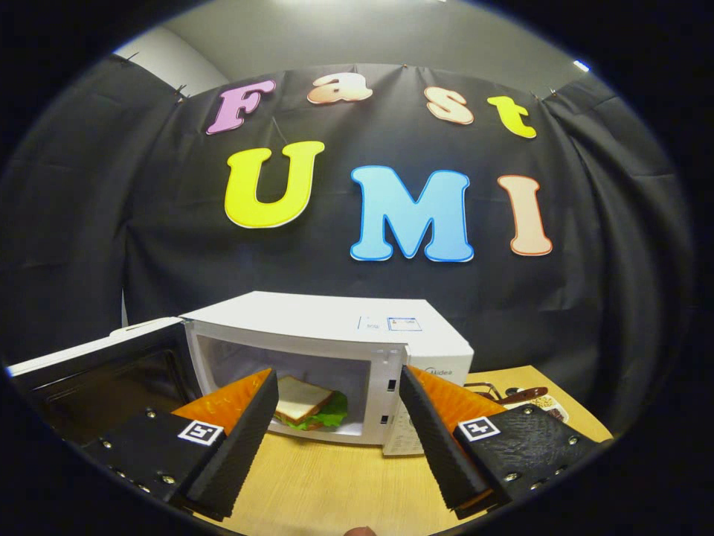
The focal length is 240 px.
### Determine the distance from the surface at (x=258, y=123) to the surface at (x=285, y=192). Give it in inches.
Approximately 13.9 in.

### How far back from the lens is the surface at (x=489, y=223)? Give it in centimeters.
Approximately 61.2 cm.

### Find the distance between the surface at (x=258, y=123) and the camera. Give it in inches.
Approximately 25.1 in.

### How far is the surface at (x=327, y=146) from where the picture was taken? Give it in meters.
Approximately 0.641 m.

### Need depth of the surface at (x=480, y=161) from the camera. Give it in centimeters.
Approximately 62.1 cm.

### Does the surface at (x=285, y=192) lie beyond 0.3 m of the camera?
Yes.

